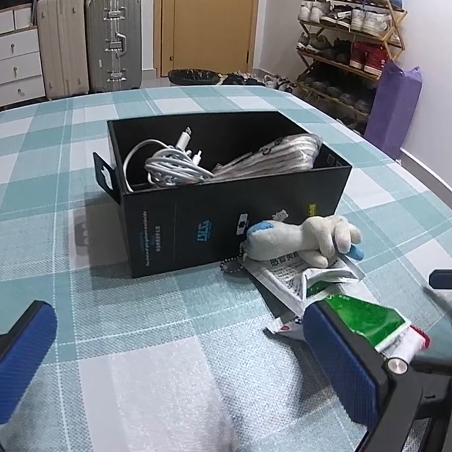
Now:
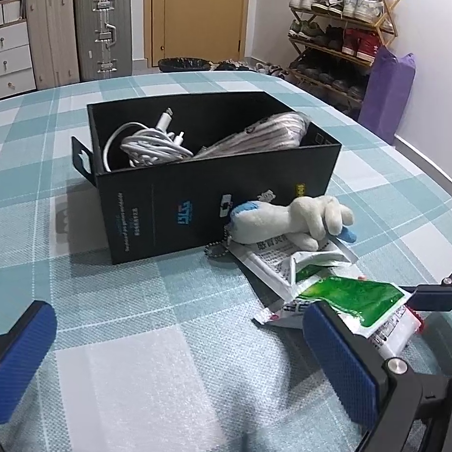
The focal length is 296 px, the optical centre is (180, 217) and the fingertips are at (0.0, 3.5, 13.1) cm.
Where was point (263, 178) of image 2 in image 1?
[278, 199]
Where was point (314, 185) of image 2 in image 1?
[325, 204]
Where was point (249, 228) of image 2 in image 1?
[263, 246]
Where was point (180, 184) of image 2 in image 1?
[200, 204]
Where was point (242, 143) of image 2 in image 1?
[258, 164]
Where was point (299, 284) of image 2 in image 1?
[309, 299]
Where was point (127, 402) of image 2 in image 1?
[148, 409]
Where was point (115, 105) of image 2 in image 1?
[135, 122]
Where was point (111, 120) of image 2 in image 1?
[130, 137]
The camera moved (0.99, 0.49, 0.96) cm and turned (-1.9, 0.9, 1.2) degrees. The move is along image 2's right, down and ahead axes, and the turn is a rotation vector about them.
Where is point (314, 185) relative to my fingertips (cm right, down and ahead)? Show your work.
In image 1: (325, 204)
Lens distortion: too large to triangulate
Estimated depth ≈ 21.3 cm
Right of the camera ≈ 10.4 cm
Down from the camera ≈ -2.5 cm
From the fingertips = (right, down, depth) - fingertips = (10.4, -2.5, 21.3) - (0.0, 3.5, 13.1) = (10.4, -6.0, 8.2) cm
Is that point where the fingertips would close? no
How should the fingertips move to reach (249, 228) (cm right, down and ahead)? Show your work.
In image 1: (263, 246)
Lens distortion: too large to triangulate
Estimated depth ≈ 18.4 cm
Right of the camera = (x - centre x) * depth / focal length = (249 - 180) * 18.4 / 296 = 4.3 cm
Down from the camera = (y - centre y) * depth / focal length = (228 - 217) * 18.4 / 296 = 0.7 cm
From the fingertips = (right, down, depth) - fingertips = (4.3, 0.7, 18.4) - (0.0, 3.5, 13.1) = (4.3, -2.8, 5.3) cm
Is that point where the fingertips would close? no
